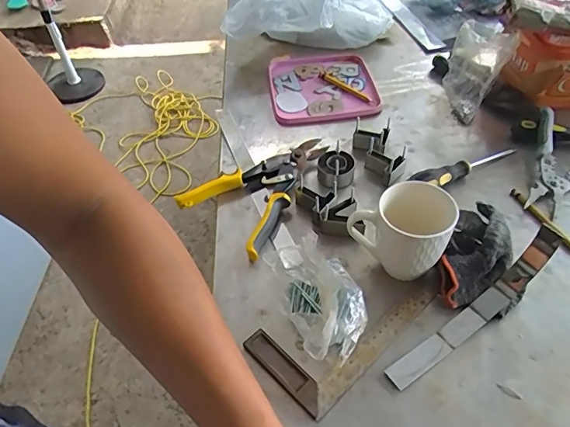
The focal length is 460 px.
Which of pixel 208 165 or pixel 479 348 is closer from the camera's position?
pixel 479 348

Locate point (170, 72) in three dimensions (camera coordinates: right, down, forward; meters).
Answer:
(-0.557, -0.686, 2.216)

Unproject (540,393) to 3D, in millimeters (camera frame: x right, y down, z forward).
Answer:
(260, 183, 464)

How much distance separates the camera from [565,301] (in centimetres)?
53.3

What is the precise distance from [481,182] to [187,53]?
2.113 meters

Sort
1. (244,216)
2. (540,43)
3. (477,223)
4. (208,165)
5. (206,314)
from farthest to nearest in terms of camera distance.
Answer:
(208,165) > (540,43) > (244,216) > (477,223) > (206,314)

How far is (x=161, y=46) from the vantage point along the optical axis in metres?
2.421

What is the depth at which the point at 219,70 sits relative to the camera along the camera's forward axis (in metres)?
2.199

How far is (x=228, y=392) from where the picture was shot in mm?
323

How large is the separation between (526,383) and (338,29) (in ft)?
2.350

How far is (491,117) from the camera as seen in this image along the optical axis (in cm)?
77.4

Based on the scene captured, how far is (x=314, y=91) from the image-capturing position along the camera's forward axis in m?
0.825

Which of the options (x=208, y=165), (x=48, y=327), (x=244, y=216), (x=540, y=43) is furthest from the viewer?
(x=208, y=165)

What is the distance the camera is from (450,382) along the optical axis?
1.553 ft

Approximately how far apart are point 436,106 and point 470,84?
0.220 feet

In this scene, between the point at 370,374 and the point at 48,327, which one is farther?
the point at 48,327

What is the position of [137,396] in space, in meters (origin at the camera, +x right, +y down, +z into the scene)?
(-0.397, 0.491, 1.223)

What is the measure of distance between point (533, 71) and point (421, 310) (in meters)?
0.480

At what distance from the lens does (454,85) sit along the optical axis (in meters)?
0.784

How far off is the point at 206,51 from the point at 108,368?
1.739 meters

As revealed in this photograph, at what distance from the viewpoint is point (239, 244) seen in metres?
0.610

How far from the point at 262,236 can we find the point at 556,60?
0.527 m

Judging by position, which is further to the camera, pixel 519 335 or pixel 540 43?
pixel 540 43
